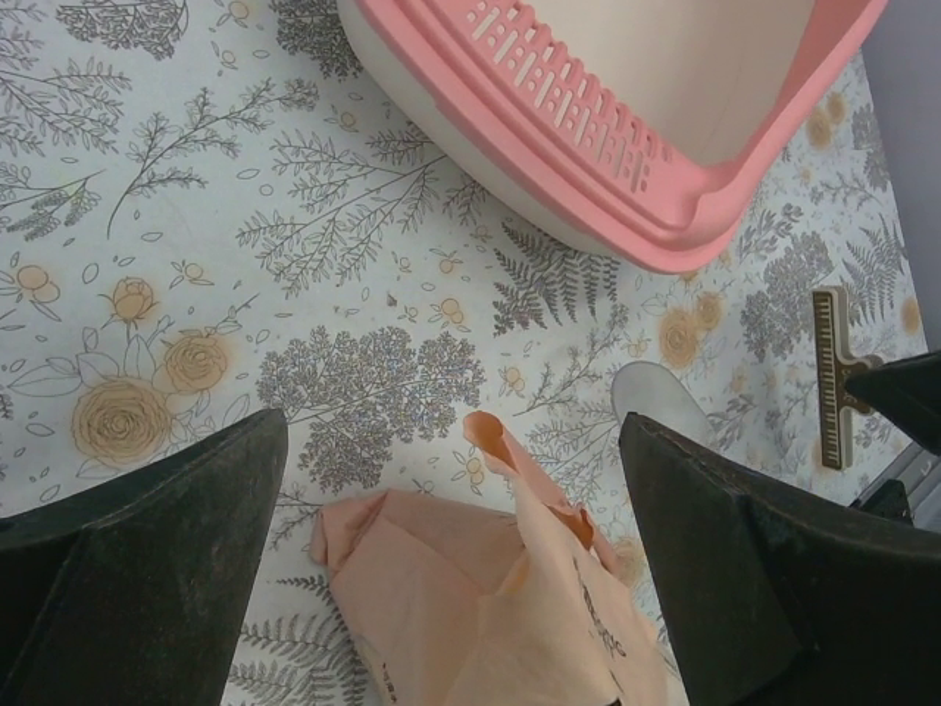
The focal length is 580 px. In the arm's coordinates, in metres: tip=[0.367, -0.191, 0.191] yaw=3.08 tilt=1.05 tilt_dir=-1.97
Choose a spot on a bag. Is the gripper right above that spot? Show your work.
Bag: at (443, 580)
Spot straight below the gripper: (291, 416)
Error right in the image: about 0.045 m
Error up in the image: about -0.067 m
Image right, in the arm's axes = (cos(yaw), sin(yaw)) = (cos(3.08), sin(3.08)) = (-0.998, 0.062)
Image up, in the arm's axes = (-sin(yaw), cos(yaw)) = (-0.062, -0.998)
Move = error right * image right + error up * image up = 0.045 * (-0.998, 0.062) + (-0.067) * (-0.062, -0.998) = (-0.041, 0.070) m
Target = tip + move = (0.367, -0.191) + (-0.041, 0.070) = (0.326, -0.121) m
Length of the move = sqrt((-0.041)^2 + 0.070^2) = 0.081 m
Lined up (within 0.02 m)? 0.081 >= 0.02, so no
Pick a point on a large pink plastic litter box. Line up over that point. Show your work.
Large pink plastic litter box: at (649, 183)
Spot straight below the gripper: (291, 416)
Error right in the image: about 0.154 m
Error up in the image: about 0.121 m
Image right, in the arm's axes = (cos(yaw), sin(yaw)) = (cos(3.08), sin(3.08)) = (-0.998, 0.062)
Image up, in the arm's axes = (-sin(yaw), cos(yaw)) = (-0.062, -0.998)
Move = error right * image right + error up * image up = 0.154 * (-0.998, 0.062) + 0.121 * (-0.062, -0.998) = (-0.161, -0.111) m
Target = tip + move = (0.367, -0.191) + (-0.161, -0.111) = (0.206, -0.302) m
Length of the move = sqrt((-0.161)^2 + (-0.111)^2) = 0.196 m
Lined up before moving (within 0.02 m)? 0.196 >= 0.02, so no
